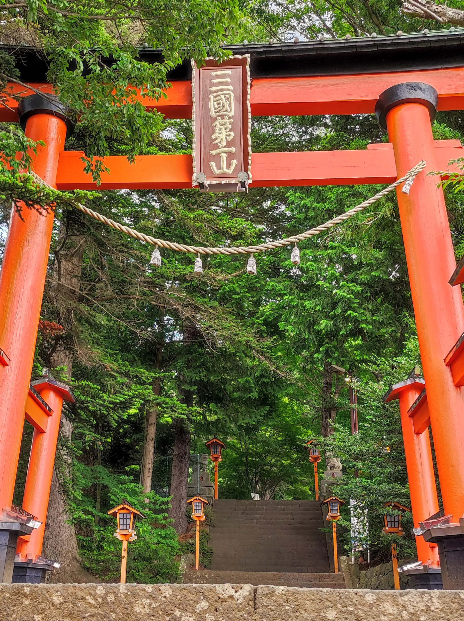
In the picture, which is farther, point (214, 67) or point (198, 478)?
point (198, 478)

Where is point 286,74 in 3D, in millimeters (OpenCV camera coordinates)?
(610, -2697, 6945)

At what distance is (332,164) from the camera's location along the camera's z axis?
267 inches

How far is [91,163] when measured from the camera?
5.94m

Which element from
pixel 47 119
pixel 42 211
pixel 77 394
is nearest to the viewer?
pixel 42 211

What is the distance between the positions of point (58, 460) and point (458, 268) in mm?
6306

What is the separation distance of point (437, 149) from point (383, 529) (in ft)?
19.2

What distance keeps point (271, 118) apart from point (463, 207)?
5794 millimetres

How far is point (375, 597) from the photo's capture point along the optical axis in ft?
7.26

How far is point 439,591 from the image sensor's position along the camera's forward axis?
2.18 m

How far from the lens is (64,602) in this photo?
2217 millimetres

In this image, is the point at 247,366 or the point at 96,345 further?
the point at 247,366

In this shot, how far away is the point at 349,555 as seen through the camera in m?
11.7

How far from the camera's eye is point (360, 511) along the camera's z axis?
406 inches

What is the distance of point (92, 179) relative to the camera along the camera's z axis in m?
6.45

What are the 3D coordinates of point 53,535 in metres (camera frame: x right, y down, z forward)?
(-2.66, 3.34, 8.57)

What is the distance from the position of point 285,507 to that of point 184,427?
10.9 feet

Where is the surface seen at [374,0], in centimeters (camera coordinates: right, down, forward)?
(301, -659, 1311)

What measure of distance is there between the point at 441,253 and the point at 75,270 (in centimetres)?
589

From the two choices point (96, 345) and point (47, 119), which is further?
point (96, 345)

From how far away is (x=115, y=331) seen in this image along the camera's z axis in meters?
11.8

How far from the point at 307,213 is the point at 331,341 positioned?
2713mm

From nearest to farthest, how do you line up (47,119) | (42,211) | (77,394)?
1. (42,211)
2. (47,119)
3. (77,394)
